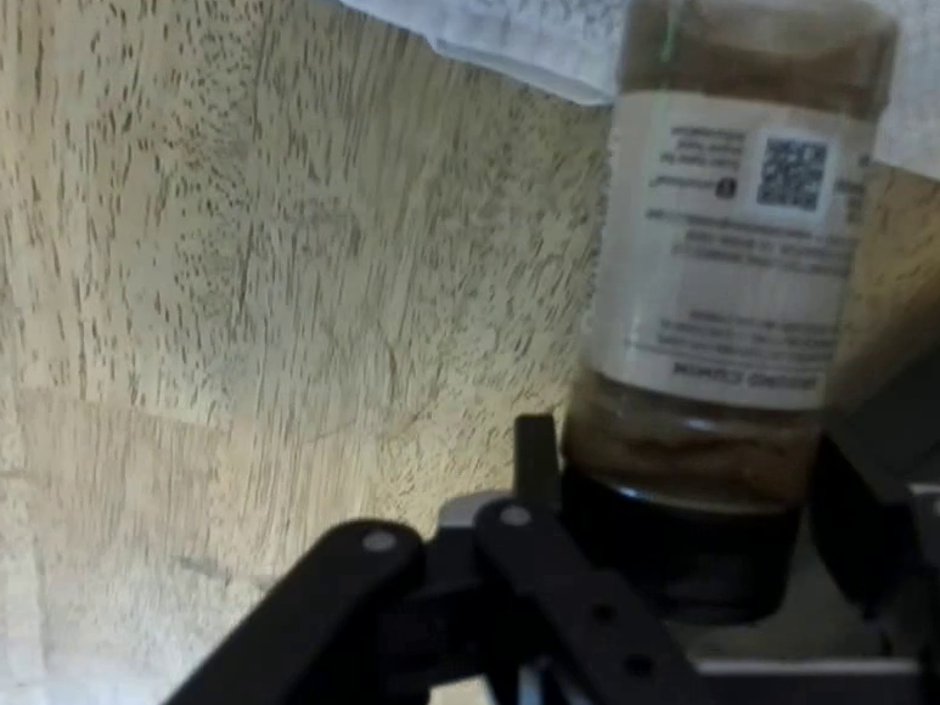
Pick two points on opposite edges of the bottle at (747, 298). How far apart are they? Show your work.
Real size ≈ 3.8 cm
Edges: (597, 275), (840, 313)
Size in the image = √((840 − 597)² + (313 − 275)²) = 246 px
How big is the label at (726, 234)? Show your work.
Real size ≈ 4.4 cm
Edges: (701, 400), (747, 100)
Size in the image = √((747 − 701)² + (400 − 100)²) = 304 px
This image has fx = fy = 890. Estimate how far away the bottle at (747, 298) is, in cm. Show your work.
Depth = focal length × real size / size in the image = 890 × 3.8 / 246 = 13.7 cm
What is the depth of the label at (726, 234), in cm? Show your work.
Depth = focal length × real size / size in the image = 890 × 4.4 / 304 = 12.9 cm
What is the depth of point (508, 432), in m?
0.31
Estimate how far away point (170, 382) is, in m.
0.29
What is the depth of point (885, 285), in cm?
26.5
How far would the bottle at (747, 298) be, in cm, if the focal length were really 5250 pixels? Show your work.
Depth = focal length × real size / size in the image = 5250 × 3.8 / 246 = 81.1 cm
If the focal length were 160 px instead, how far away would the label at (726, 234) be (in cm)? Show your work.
Depth = focal length × real size / size in the image = 160 × 4.4 / 304 = 2.3 cm
